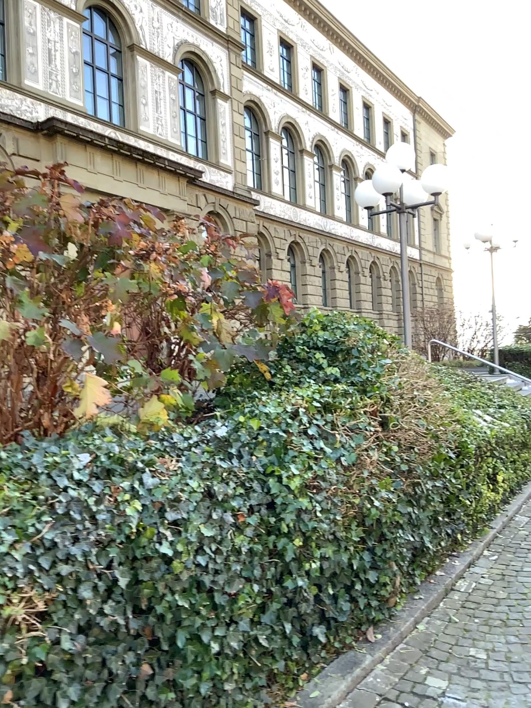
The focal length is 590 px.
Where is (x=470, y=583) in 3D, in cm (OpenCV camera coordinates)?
(144, 166, 412)

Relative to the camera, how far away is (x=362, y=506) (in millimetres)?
3398

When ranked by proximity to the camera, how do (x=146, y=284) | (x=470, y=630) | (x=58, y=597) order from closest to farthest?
(x=58, y=597), (x=146, y=284), (x=470, y=630)

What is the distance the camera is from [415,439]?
4.07 m

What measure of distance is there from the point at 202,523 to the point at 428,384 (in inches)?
121

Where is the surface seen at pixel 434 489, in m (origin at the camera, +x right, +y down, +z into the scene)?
(1.25, 1.06, 4.33)

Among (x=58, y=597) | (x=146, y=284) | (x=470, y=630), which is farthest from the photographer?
(x=470, y=630)

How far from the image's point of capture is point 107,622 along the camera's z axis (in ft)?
6.34

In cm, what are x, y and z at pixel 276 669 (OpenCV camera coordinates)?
(5, 145, 264)

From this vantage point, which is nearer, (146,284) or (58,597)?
(58,597)

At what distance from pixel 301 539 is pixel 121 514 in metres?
1.10

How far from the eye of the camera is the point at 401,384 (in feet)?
14.3

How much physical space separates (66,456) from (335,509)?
4.90 ft

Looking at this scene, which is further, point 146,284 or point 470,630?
point 470,630

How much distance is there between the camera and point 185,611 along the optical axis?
7.38 feet

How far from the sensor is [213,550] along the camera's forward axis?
243 cm

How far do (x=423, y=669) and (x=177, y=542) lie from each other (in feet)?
5.52

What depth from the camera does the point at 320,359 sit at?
13.3 feet

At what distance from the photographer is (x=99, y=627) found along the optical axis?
1.91 m

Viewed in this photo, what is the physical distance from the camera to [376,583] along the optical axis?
3.47 meters

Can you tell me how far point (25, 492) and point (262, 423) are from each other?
4.47ft

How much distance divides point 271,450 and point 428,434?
1833mm
